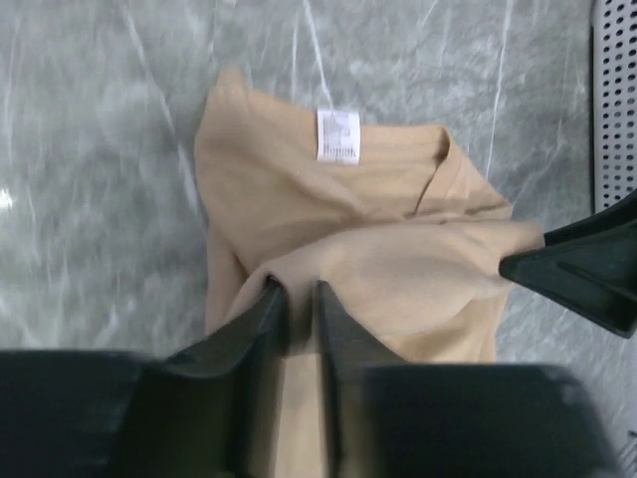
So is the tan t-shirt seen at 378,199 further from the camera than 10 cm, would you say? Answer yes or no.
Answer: Yes.
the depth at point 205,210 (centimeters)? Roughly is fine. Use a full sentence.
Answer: From where the picture was taken, point 205,210 is about 20 cm away.
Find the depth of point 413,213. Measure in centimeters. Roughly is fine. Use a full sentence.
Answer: In this image, the depth of point 413,213 is roughly 28 cm.
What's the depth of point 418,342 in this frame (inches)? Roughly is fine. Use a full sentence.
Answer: The camera is separated from point 418,342 by 10 in.
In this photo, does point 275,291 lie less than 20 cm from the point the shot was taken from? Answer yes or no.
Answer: Yes.
